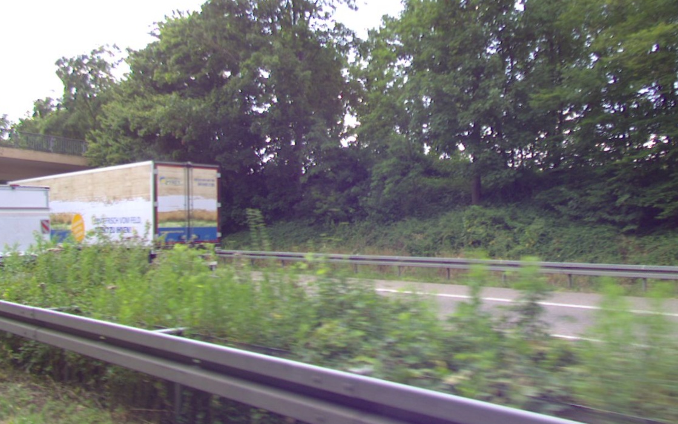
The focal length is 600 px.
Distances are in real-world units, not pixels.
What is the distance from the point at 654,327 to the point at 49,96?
170 feet

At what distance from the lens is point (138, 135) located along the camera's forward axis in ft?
117

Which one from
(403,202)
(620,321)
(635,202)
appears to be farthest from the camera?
(403,202)

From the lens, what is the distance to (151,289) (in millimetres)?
7701

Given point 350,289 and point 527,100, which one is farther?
point 527,100

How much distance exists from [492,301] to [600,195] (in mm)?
8587

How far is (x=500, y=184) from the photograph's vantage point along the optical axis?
2397 centimetres

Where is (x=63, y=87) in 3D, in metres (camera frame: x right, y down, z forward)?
(-24.73, -10.88, 55.86)

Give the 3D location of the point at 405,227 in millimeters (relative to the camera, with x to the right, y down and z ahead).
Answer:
(2812, 619, 25194)

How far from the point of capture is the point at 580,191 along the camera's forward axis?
20589 mm

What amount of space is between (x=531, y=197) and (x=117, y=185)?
51.1ft

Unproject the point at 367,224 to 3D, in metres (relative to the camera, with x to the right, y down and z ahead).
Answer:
(1.29, 0.54, 27.29)

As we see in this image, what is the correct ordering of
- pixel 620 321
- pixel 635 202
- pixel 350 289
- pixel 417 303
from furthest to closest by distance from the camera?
pixel 635 202
pixel 350 289
pixel 417 303
pixel 620 321

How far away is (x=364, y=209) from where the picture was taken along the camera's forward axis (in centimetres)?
2795

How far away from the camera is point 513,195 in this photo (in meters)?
24.2

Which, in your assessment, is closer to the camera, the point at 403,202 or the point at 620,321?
the point at 620,321

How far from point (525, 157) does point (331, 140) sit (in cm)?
1024

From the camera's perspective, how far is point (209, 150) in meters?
33.7

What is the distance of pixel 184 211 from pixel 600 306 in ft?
40.4

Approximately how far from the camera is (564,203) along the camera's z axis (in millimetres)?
22431

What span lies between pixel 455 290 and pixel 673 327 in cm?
708

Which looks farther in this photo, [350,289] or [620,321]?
[350,289]

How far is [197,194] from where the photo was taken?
1938 centimetres
